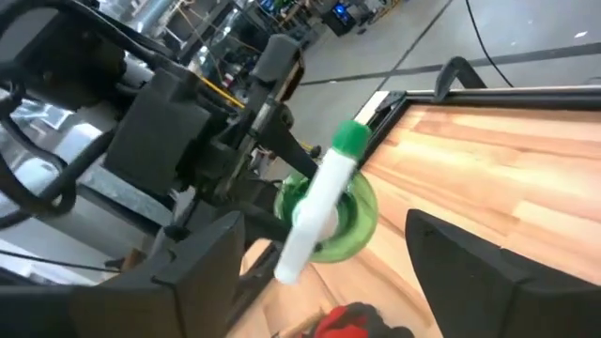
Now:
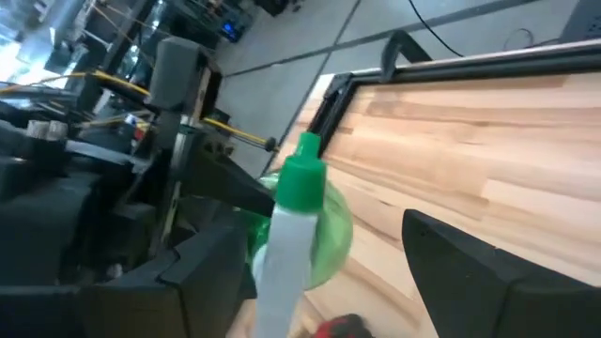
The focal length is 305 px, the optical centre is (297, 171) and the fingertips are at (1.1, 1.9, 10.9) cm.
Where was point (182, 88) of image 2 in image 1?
[280, 70]
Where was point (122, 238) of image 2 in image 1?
[208, 161]
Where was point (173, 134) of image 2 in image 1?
[260, 103]
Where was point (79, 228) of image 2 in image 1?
[203, 133]
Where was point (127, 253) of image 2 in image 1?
[208, 174]
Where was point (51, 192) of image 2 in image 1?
[190, 106]
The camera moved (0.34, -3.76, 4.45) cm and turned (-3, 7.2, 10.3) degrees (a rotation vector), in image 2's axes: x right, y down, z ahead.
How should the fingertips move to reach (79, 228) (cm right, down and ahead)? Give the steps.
In image 1: (203, 133)
Lens distortion: small
With the camera's turn undone = (203, 133) rotated by (3, -7.2, -10.3) degrees = (151, 136)
Parallax in y = 136 - 228 = -92 px
Pixels from centre = 136 - 171 = -35 px
Depth = (focal length · move down - pixels from centre · move ahead) / parallax = (305 · (-3.76) - (-35) · 4.45) / (-92) = (-1146.8 - (-155.75)) / (-92) = -991.05 / (-92) = 10.8 cm
Right of the camera = (x - centre x) · depth / focal length = (79 - 297) · 10.8 / 305 = -7.7 cm
Down from the camera = (y - centre y) · depth / focal length = (228 - 171) · 10.8 / 305 = 2.0 cm
Offset = (right, down, depth) - fingertips = (-7.7, 2.0, 10.8) - (1.1, 1.9, 10.9) = (-8.8, 0.1, -0.1) cm
If I closed now, would that point be between the fingertips? no
